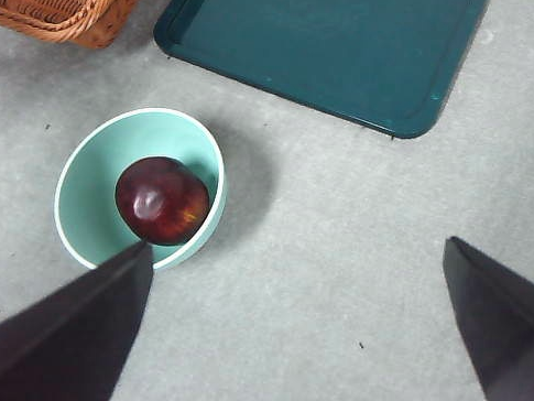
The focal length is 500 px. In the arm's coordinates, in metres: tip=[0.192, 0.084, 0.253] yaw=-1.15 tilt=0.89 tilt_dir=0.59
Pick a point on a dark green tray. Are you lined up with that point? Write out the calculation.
Dark green tray: pixel (323, 21)
Where the gripper would land, going straight down: (372, 352)
Offset right in the image ~ -0.024 m
Offset up in the image ~ 0.267 m
Image right, in the arm's axes = (cos(yaw), sin(yaw)) = (cos(-1.15), sin(-1.15)) = (0.408, -0.913)
Image up, in the arm's axes = (-sin(yaw), cos(yaw)) = (0.913, 0.408)
Move = offset right * image right + offset up * image up = -0.024 * (0.408, -0.913) + 0.267 * (0.913, 0.408) = (0.234, 0.131) m
Target = tip + move = (0.192, 0.084) + (0.234, 0.131) = (0.426, 0.215) m
Distance to move = sqrt(0.234**2 + 0.131**2) = 0.268 m
Lined up (within 0.02 m)? 0.268 >= 0.02, so no
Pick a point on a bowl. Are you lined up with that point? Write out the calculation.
Bowl: pixel (86, 193)
Where the gripper would land, going straight down: (372, 352)
Offset right in the image ~ -0.196 m
Offset up in the image ~ 0.104 m
Image right, in the arm's axes = (cos(yaw), sin(yaw)) = (cos(-1.15), sin(-1.15)) = (0.408, -0.913)
Image up, in the arm's axes = (-sin(yaw), cos(yaw)) = (0.913, 0.408)
Move = offset right * image right + offset up * image up = -0.196 * (0.408, -0.913) + 0.104 * (0.913, 0.408) = (0.015, 0.221) m
Target = tip + move = (0.192, 0.084) + (0.015, 0.221) = (0.207, 0.305) m
Distance to move = sqrt(0.015**2 + 0.221**2) = 0.222 m
Lined up (within 0.02 m)? 0.222 >= 0.02, so no
